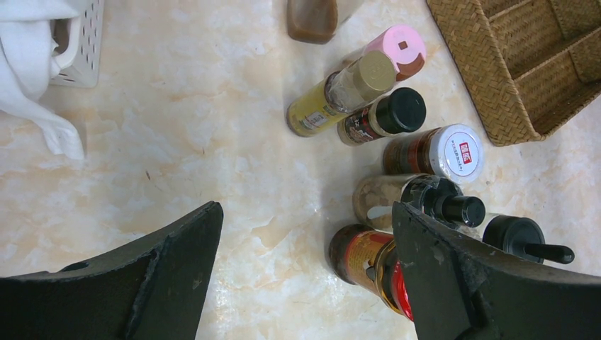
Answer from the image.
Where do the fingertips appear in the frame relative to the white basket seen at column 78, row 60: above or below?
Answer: Below.
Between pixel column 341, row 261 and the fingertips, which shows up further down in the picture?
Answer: Pixel column 341, row 261.
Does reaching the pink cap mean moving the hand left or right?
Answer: Right.
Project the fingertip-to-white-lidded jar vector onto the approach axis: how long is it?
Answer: ~12.0cm.
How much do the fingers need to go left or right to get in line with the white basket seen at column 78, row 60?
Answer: 16.5cm to the left.
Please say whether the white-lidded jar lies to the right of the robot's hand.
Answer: Yes.
